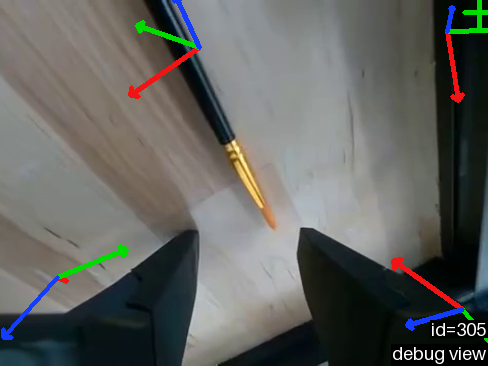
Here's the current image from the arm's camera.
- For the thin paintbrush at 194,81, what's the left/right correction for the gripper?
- I'd say 16 mm left.
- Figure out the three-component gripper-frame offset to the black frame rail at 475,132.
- It's 64 mm right, 36 mm up and 1 mm back.
